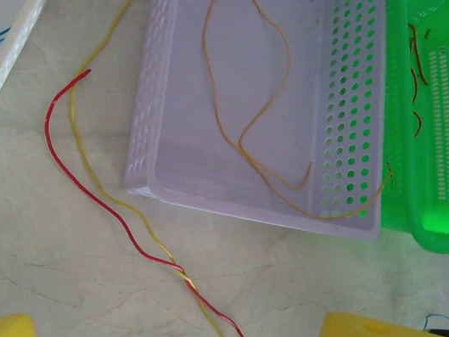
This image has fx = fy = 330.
- Are the jaws located right of the green basket near (416, 197) in this frame?
[a] No
[b] Yes
- a
- Measured against the green basket near (416, 197), does the white basket near (181, 161) sit left or right in the frame?
[a] left
[b] right
- a
